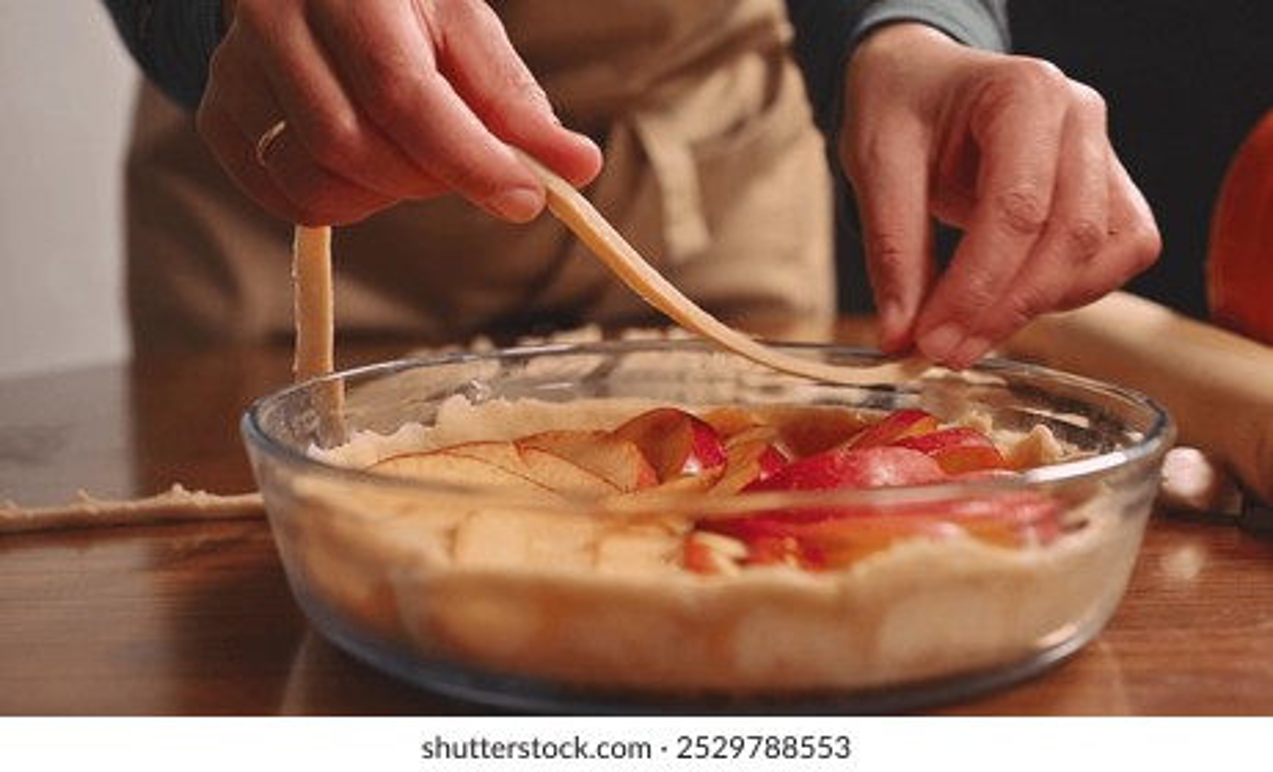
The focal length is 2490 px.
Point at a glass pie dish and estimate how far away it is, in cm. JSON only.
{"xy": [698, 547], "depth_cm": 68.7}
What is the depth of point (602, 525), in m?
0.682
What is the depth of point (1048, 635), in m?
0.718
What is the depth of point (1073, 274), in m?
0.905
